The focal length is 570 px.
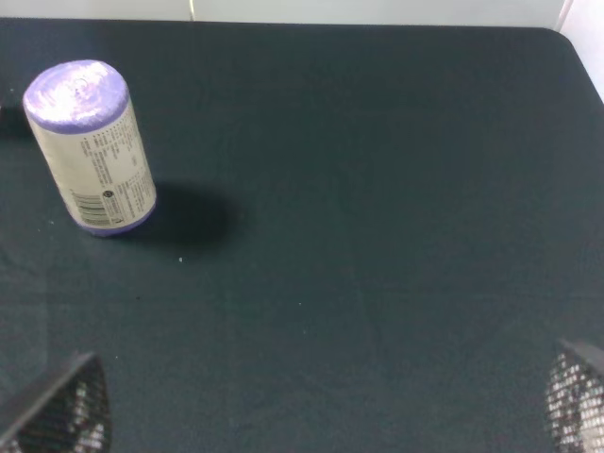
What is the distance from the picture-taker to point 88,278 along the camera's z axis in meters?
0.42

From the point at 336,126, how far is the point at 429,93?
0.11 m

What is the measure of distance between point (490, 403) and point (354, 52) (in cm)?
40.1

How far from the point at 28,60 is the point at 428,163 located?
1.354 feet

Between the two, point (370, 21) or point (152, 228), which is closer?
point (152, 228)

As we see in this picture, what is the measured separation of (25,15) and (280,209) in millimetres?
398

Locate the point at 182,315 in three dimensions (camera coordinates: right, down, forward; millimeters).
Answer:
(-86, 63, 409)

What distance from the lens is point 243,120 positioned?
547 mm

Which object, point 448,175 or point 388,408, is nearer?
point 388,408

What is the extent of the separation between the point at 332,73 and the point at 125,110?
27.9 cm

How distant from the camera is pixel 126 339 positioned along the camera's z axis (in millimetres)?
396

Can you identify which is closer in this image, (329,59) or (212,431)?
(212,431)

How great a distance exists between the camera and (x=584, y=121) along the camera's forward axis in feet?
1.87

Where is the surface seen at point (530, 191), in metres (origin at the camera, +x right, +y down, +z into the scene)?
(0.198, -0.032, 0.506)

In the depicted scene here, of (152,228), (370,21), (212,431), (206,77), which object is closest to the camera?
(212,431)

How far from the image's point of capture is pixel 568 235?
476 millimetres

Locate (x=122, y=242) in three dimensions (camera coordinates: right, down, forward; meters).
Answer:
(-0.141, 0.012, 0.448)

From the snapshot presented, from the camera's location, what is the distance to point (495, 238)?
1.541 ft

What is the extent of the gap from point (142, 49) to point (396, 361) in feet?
1.39

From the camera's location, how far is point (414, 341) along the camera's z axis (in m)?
0.41

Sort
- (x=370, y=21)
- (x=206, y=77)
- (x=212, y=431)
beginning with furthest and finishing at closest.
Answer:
(x=370, y=21) → (x=206, y=77) → (x=212, y=431)

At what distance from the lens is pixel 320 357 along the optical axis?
39.5cm

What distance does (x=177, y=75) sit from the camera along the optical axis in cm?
58.7
